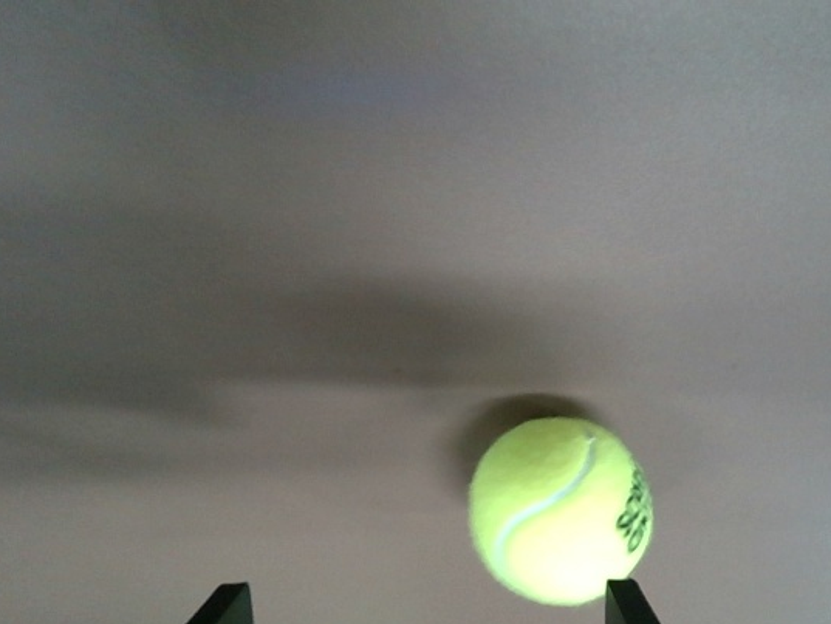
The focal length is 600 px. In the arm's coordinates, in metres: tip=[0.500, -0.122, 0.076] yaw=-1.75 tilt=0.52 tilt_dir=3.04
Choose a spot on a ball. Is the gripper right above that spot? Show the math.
Ball: at (557, 510)
Going straight down, the gripper lands at: (428, 404)
Offset right in the picture: about 0.042 m
Offset up in the picture: about -0.008 m
Picture right, in the arm's axes = (cos(yaw), sin(yaw)) = (cos(-1.75), sin(-1.75)) = (-0.178, -0.984)
Picture up, in the arm's axes = (-sin(yaw), cos(yaw)) = (0.984, -0.178)
Move = offset right * picture right + offset up * picture up = 0.042 * (-0.178, -0.984) + (-0.008) * (0.984, -0.178) = (-0.015, -0.040) m
Goal = tip + move = (0.500, -0.122) + (-0.015, -0.040) = (0.485, -0.162) m
Distance to move = sqrt((-0.015)^2 + (-0.040)^2) = 0.043 m
Lined up (within 0.02 m)? 0.043 >= 0.02, so no
